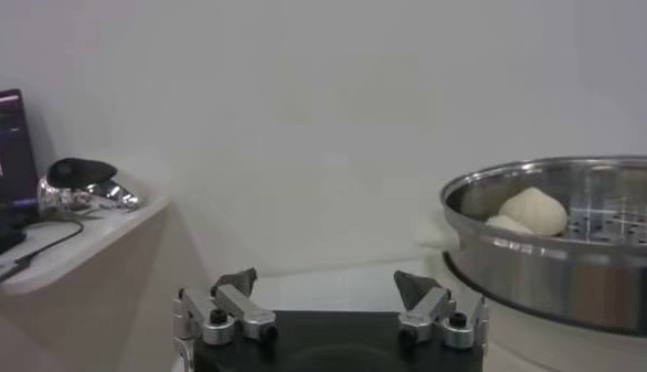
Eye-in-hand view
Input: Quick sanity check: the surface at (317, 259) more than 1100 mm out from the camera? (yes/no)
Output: No.
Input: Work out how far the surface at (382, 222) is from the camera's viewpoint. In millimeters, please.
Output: About 730 mm.
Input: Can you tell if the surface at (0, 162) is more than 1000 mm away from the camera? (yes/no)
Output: No.
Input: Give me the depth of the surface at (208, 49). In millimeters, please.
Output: About 662 mm.
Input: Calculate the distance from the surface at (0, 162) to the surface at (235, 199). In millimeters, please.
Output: About 456 mm.
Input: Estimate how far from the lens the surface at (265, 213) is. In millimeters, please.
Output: About 729 mm.
